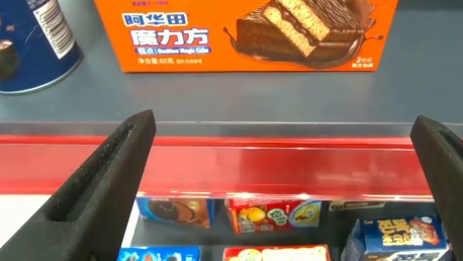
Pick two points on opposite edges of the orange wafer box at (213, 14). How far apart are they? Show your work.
Actual span ≈ 18.2 cm
Edge pixels: (100, 14), (392, 14)
Apparent span = 392 - 100 = 292 px
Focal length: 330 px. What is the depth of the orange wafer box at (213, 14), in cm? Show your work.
Distance = focal length * actual span / apparent span = 330 * 18.2 / 292 = 20.6 cm
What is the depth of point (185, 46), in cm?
21.9
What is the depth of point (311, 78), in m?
0.223
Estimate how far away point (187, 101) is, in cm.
21.0
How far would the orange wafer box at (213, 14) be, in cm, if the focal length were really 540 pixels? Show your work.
Distance = focal length * actual span / apparent span = 540 * 18.2 / 292 = 33.7 cm
